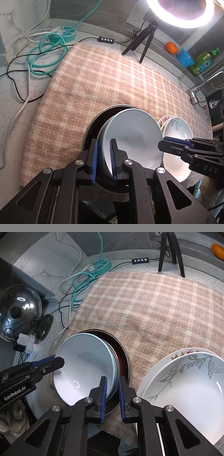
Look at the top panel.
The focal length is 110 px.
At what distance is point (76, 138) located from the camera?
19.2 cm

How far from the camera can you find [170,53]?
43.5 centimetres

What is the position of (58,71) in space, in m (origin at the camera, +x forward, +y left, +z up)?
(0.214, 0.124, 0.098)

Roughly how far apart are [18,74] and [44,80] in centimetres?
9.7

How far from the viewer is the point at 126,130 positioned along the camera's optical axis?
0.15 m

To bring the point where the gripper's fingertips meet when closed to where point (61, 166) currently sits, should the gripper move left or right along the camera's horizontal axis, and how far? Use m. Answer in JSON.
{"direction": "left", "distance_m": 0.082}

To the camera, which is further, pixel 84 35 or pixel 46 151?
pixel 84 35

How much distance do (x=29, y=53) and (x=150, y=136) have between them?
417 millimetres

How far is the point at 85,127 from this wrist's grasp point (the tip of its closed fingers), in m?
0.09

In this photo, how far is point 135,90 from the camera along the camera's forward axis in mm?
292

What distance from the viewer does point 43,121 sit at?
0.568 ft

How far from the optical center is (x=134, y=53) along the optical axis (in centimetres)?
43.7

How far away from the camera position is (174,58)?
0.45 metres

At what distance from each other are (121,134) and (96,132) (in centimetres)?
3.6

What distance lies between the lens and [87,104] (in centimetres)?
22.6

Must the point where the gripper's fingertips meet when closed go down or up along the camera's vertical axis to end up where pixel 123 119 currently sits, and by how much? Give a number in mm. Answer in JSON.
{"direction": "up", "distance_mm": 27}

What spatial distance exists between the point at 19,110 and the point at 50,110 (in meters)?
0.08

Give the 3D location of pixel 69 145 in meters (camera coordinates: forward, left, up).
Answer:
(0.182, 0.079, -0.063)

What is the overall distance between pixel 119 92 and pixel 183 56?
48.0cm

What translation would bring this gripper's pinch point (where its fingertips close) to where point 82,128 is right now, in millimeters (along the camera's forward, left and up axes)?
(74, 47, 6)

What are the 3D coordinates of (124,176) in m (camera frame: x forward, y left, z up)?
(0.067, -0.010, -0.046)

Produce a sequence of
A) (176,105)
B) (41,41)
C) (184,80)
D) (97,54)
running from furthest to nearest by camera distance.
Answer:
(184,80) > (176,105) > (97,54) > (41,41)

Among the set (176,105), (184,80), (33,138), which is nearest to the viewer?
(33,138)

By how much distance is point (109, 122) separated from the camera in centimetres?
12.1

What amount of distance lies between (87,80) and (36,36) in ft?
1.14

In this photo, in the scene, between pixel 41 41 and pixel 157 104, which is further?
pixel 157 104

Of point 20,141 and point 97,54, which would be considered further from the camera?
point 97,54
